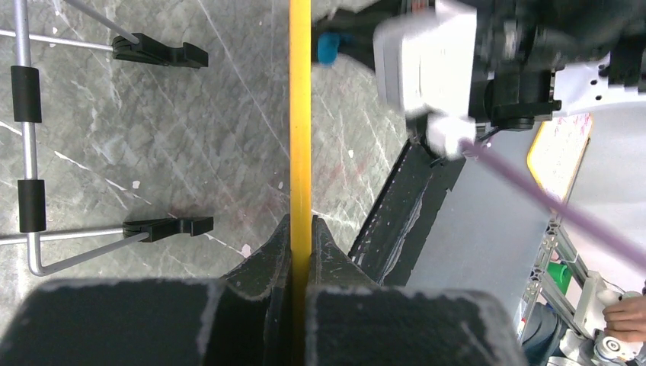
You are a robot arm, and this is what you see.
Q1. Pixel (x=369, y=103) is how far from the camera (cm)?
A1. Looks like 43.4 centimetres.

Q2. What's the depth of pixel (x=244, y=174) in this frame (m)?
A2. About 0.345 metres from the camera.

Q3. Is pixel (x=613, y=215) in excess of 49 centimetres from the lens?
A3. Yes.

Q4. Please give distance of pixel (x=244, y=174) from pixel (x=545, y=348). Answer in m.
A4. It comes to 0.918 metres.

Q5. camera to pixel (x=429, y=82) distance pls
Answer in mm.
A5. The depth is 162 millimetres.

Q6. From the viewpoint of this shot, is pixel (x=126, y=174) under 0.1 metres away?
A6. No.

